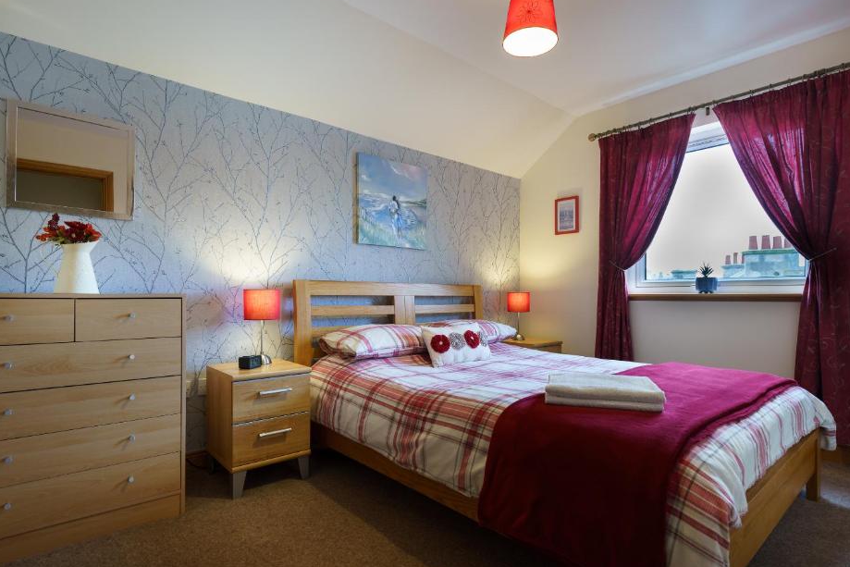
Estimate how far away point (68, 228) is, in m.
2.10
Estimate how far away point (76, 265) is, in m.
2.10
